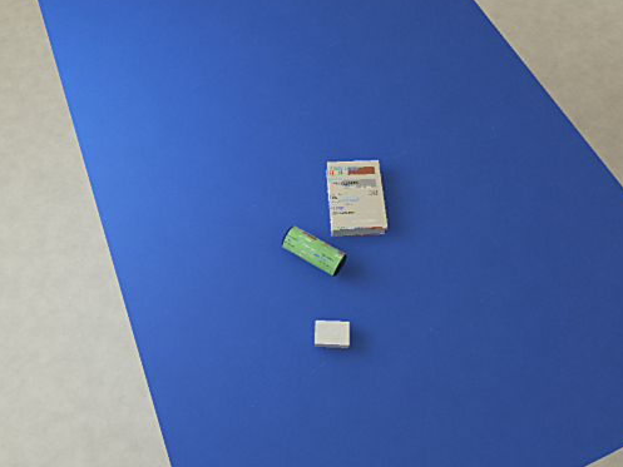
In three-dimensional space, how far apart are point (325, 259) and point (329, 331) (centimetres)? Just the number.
14.6
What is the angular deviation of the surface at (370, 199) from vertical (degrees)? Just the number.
90
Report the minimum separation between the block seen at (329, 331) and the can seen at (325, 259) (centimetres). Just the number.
9.9
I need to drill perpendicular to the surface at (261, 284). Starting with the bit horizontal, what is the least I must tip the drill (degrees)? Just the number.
90
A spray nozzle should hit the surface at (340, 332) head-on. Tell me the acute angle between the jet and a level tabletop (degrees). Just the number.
90
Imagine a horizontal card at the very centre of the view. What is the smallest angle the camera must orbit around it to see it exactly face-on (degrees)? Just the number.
26
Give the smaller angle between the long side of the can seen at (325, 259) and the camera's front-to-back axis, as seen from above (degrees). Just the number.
62
